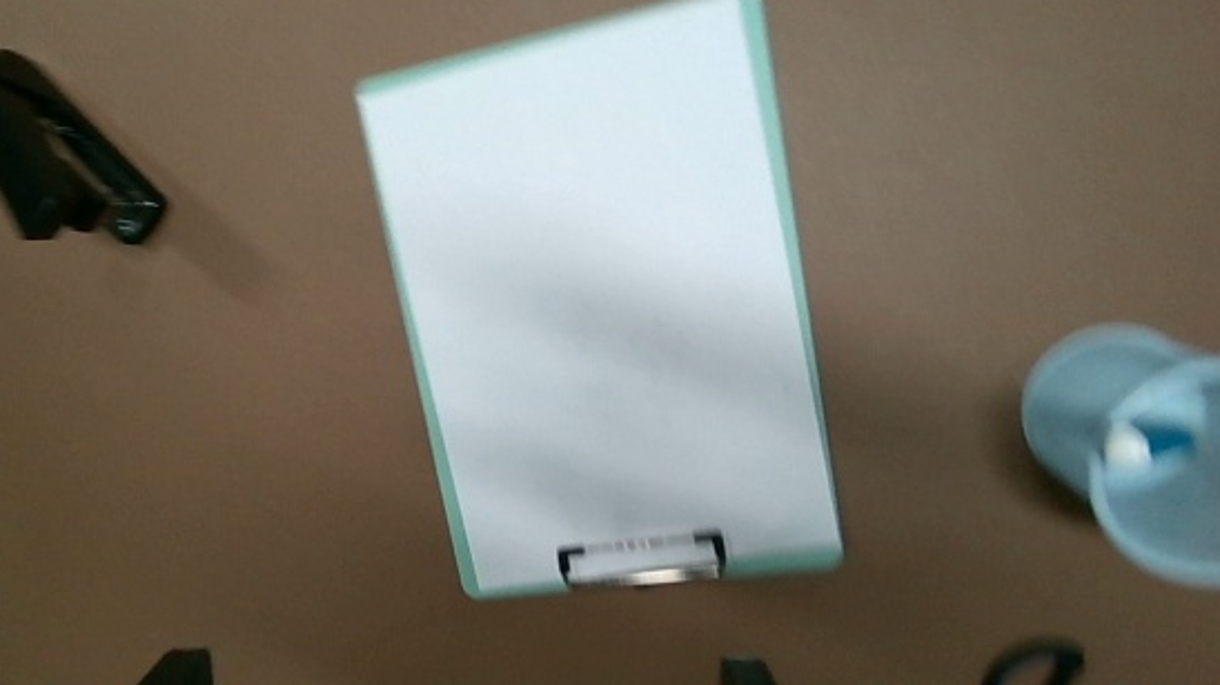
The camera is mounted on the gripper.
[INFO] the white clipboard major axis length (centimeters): 30.9
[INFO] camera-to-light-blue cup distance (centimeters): 33.8
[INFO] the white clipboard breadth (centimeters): 22.0
